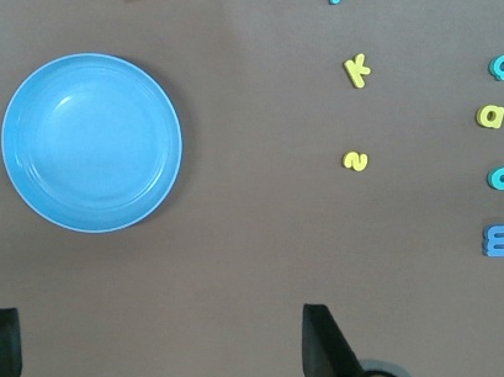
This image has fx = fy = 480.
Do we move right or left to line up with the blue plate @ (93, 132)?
Left.
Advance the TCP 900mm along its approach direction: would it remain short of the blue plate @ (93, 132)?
No.
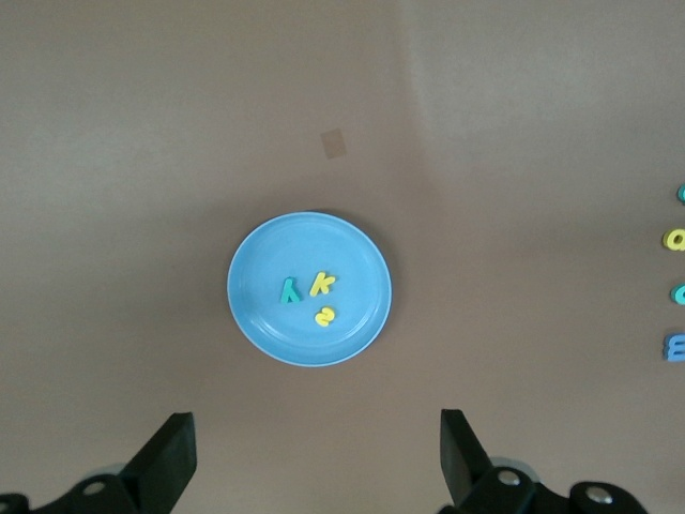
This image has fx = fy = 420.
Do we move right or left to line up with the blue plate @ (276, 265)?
Left.
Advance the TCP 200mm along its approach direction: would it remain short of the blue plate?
Yes.
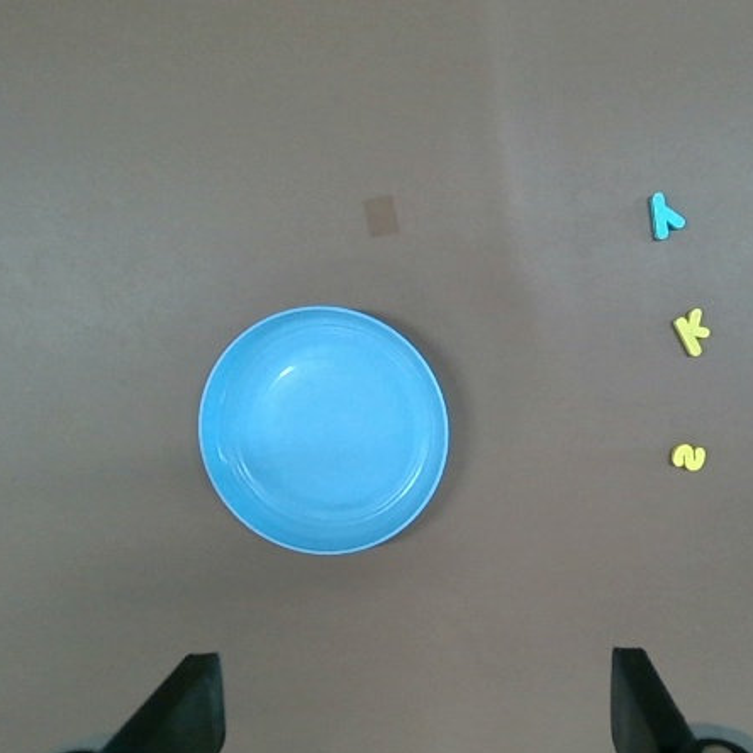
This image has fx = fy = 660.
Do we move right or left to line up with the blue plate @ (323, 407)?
Left.
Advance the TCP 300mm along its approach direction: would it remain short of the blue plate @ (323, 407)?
Yes.
